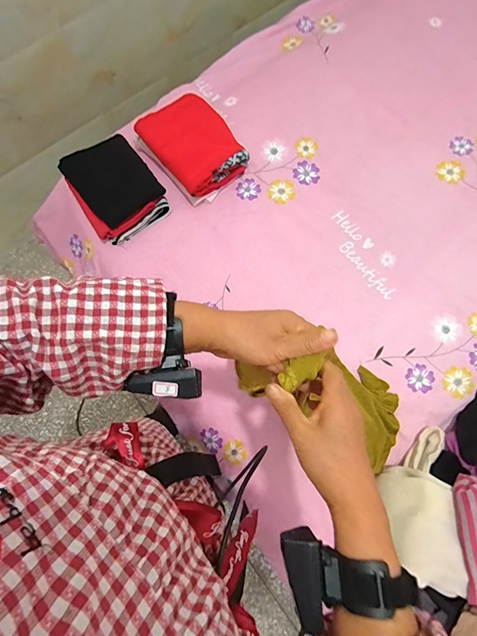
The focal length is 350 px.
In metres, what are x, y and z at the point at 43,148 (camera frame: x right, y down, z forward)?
(-0.654, -0.567, 1.160)

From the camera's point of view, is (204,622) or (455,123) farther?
(455,123)

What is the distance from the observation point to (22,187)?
3.991 feet

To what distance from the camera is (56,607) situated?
0.160 m

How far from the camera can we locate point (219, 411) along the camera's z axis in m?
0.766

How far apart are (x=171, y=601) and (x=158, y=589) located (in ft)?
0.037

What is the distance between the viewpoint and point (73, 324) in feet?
0.936

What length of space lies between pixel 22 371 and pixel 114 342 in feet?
0.251

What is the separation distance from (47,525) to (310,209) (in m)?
0.822

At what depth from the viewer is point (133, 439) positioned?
0.349 meters

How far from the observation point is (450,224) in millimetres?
833

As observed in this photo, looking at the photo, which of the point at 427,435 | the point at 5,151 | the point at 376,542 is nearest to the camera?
the point at 376,542

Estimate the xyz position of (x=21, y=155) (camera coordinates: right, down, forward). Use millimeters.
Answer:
(-702, -527, 1121)

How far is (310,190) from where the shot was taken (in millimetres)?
869

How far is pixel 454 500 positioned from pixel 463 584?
0.126m

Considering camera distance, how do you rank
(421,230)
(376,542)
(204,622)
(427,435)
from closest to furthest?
(204,622), (376,542), (427,435), (421,230)

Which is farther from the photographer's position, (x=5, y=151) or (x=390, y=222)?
(x=5, y=151)

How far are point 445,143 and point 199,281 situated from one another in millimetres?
707

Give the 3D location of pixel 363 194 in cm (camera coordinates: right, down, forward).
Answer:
(31.2, -30.9, 86.2)

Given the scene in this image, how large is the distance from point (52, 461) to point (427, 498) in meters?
0.628

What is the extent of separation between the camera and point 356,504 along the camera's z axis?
11.32 inches

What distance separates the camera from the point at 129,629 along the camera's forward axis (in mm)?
178
